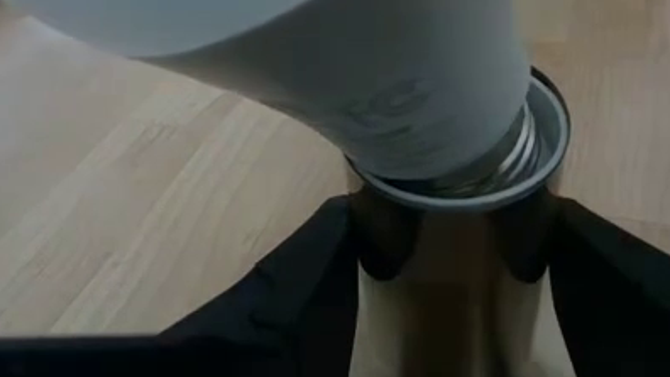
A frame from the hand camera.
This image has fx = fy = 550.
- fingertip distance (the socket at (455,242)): 25 mm
